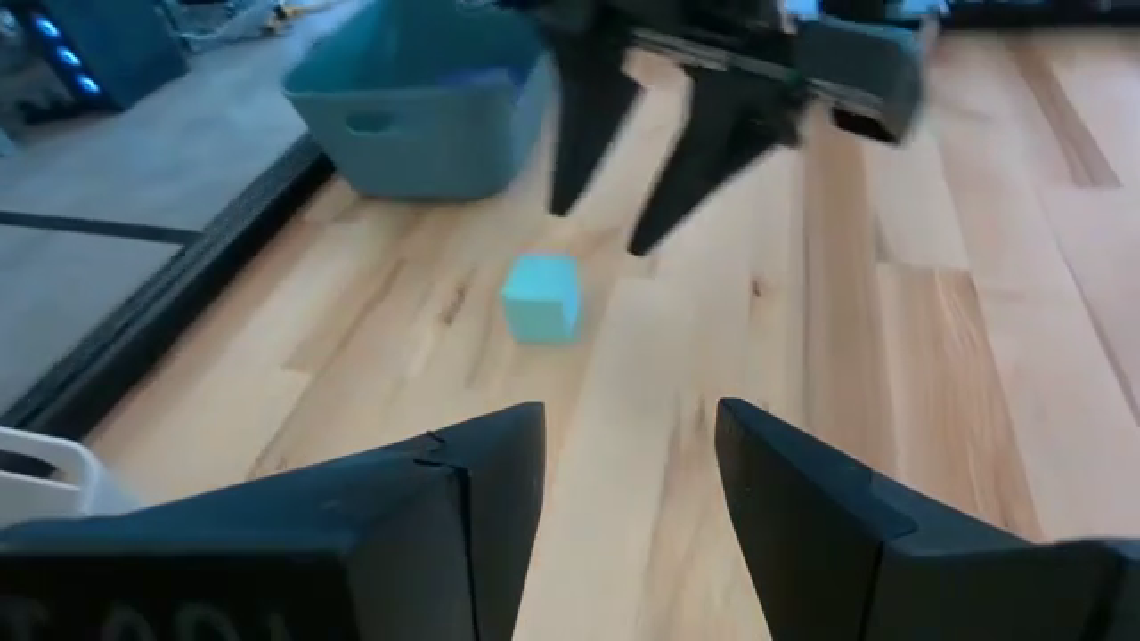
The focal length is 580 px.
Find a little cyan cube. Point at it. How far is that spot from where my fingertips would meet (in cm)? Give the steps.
Where the fingertips would meet: pixel (629, 428), depth ≈ 11.0 cm
Little cyan cube: pixel (540, 292), depth ≈ 26.3 cm
Ahead = object depth − fingertip depth = 26.3 − 11.0 = 15.3 cm
Right of the fingertips ≈ -2.6 cm
Down from the fingertips ≈ -3.5 cm
Straight-line distance = √(ahead² + right² + down²) = √(15.3² + (-2.6)² + (-3.5)²) = 15.9 cm
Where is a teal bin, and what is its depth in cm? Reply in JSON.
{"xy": [453, 141], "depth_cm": 33.2}
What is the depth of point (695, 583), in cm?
20.0
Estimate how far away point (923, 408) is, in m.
0.237
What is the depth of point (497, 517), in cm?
7.1
